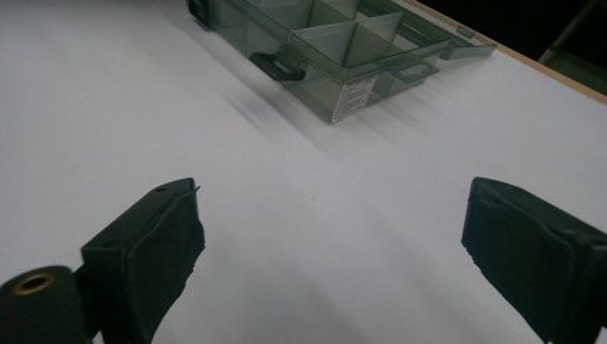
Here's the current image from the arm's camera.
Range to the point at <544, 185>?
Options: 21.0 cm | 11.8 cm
21.0 cm
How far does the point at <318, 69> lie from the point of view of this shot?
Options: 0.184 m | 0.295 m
0.184 m
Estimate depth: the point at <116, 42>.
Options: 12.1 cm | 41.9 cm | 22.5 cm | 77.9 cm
22.5 cm
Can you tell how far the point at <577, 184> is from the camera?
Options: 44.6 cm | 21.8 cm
21.8 cm
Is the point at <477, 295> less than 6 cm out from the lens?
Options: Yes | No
No
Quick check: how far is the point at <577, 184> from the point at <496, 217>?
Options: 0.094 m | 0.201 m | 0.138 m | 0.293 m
0.201 m
